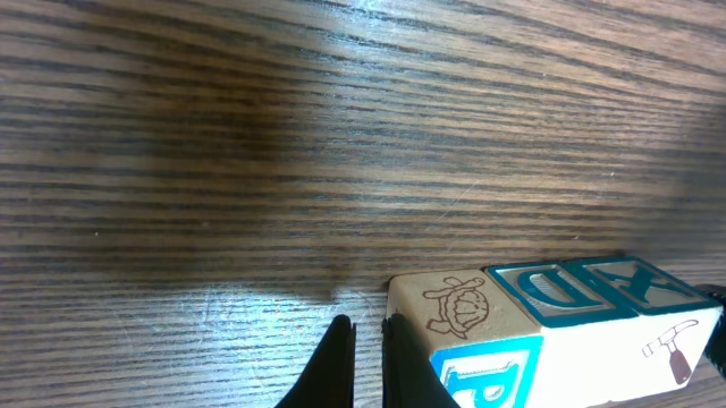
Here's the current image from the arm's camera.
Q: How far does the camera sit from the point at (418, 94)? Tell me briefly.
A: It's about 4 in away.
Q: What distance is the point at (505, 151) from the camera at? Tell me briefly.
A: The camera is 4 in from the point at (505, 151).
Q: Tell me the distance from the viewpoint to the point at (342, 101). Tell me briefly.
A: About 3 in.
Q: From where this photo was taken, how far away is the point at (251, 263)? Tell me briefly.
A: It's roughly 4 in from the lens.
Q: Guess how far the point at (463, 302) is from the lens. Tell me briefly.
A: About 4 in.
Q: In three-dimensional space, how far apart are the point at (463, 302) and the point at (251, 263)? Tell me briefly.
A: 2 in or so.
